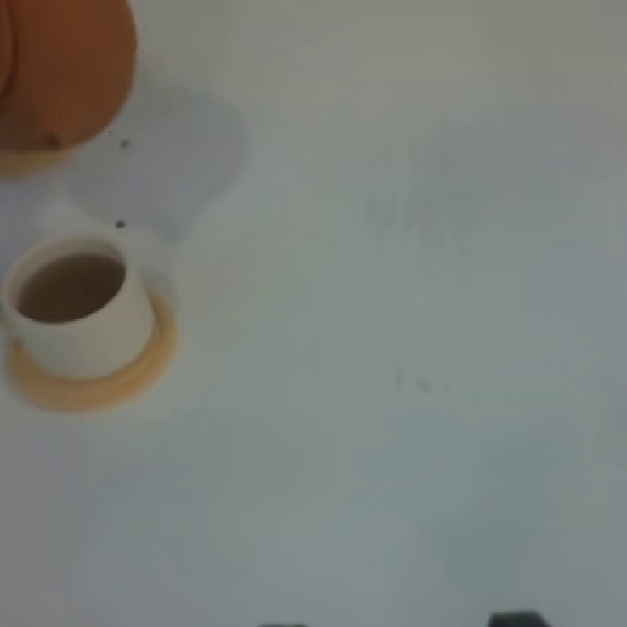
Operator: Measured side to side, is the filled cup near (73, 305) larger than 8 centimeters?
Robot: nope
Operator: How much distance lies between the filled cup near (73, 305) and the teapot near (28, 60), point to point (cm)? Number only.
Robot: 11.3
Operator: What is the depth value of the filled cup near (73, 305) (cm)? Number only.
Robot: 47.3
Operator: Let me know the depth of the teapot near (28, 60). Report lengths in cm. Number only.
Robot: 40.1
